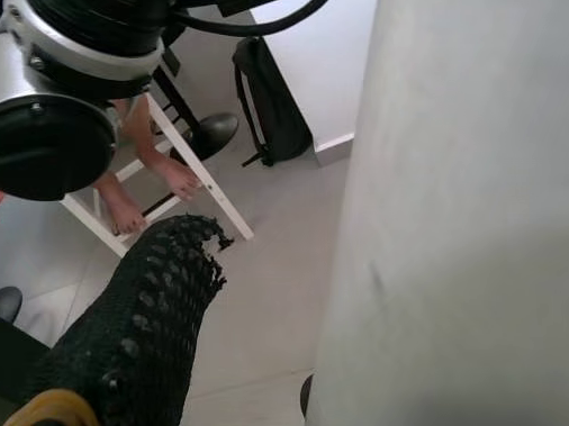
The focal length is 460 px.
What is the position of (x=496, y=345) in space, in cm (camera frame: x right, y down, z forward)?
(2.8, 1.8, 6.0)

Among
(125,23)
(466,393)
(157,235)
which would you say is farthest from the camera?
(125,23)

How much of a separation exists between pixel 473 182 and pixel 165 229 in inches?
2.20

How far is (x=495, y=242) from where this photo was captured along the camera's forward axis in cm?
6.6

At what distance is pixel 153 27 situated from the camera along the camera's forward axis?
0.636 ft

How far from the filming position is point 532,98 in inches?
2.43

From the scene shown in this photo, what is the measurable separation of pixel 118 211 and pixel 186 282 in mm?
1276

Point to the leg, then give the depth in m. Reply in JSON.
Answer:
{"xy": [493, 217], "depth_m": 0.066}

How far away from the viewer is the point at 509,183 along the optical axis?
6.5 centimetres

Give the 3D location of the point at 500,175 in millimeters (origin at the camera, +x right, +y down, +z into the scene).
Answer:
(31, -5, 65)

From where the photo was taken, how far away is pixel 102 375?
6.4 cm

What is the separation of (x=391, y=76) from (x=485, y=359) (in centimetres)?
4.4

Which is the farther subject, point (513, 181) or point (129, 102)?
point (129, 102)

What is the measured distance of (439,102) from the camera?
0.218 ft

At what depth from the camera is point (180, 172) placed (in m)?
1.249

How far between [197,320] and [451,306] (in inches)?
1.75

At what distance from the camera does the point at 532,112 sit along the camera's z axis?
6.2 centimetres

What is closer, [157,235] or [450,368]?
[450,368]
